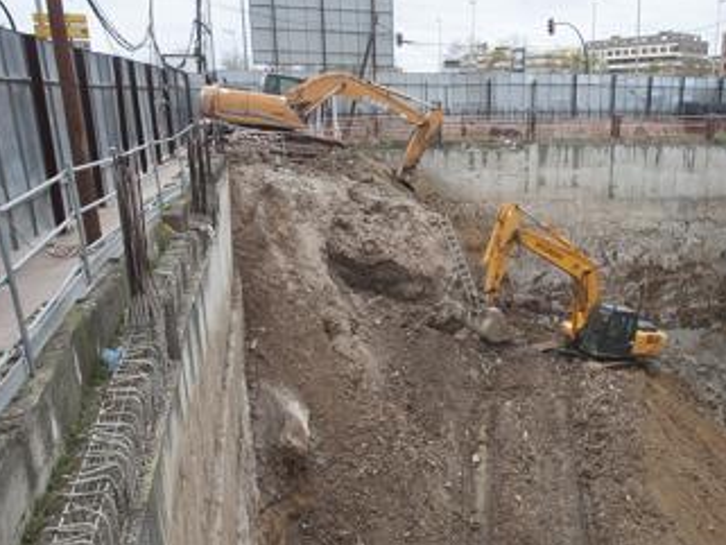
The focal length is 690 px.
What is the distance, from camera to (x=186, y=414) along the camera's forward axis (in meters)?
5.76

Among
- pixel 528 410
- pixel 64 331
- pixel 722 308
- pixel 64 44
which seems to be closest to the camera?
pixel 64 331

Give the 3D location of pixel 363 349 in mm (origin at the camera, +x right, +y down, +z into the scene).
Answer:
(42, 1340, 12107)

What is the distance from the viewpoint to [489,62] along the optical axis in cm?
6214

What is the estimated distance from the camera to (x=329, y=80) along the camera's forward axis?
1769 cm

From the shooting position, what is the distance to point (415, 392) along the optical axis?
12159 millimetres

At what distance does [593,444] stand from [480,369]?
2.90 m

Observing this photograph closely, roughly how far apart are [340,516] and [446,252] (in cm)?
792

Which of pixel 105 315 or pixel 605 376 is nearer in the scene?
pixel 105 315

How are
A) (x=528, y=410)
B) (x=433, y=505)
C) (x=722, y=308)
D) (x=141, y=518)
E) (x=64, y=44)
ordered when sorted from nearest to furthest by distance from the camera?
(x=141, y=518) < (x=64, y=44) < (x=433, y=505) < (x=528, y=410) < (x=722, y=308)

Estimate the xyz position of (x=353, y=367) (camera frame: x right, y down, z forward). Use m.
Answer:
(-0.11, 1.58, 11.57)

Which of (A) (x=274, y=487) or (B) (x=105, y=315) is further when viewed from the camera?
(A) (x=274, y=487)

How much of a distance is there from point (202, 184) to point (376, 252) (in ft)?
17.5

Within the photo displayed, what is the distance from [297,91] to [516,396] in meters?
9.50

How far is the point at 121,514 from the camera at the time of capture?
384 centimetres

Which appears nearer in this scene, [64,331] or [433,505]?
[64,331]

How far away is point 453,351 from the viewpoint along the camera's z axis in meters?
13.6

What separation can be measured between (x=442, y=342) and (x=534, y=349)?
7.39ft

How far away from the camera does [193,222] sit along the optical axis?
9.19m

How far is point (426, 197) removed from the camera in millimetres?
19916

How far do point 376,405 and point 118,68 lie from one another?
24.8ft

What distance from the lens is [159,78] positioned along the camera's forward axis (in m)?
18.5

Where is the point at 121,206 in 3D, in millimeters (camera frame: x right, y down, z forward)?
(-1739, -472, 5561)
